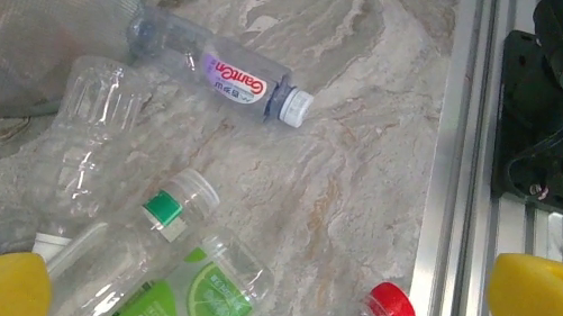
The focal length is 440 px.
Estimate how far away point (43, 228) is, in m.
0.335
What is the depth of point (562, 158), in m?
0.390
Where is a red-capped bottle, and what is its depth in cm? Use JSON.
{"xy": [388, 309], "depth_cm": 29.0}
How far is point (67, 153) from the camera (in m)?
0.326
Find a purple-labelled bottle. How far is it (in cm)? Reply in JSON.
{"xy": [223, 72], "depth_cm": 38.3}
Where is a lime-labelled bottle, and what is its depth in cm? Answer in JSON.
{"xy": [179, 304], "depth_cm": 27.6}
